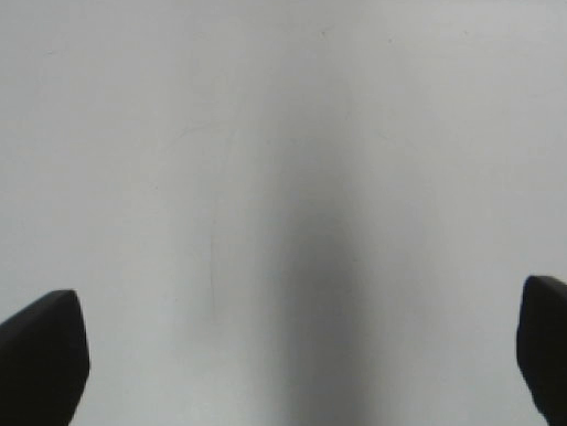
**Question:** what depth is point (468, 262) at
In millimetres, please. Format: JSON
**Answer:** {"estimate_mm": 375}

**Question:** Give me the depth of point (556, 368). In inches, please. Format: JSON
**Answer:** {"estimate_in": 4.2}

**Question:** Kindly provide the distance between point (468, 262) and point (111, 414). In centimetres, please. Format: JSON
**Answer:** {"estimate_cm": 25.0}

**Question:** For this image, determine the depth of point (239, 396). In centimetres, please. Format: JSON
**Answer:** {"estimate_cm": 35.4}

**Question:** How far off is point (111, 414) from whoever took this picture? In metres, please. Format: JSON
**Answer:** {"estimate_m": 0.348}

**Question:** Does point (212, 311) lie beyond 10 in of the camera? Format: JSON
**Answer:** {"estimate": true}

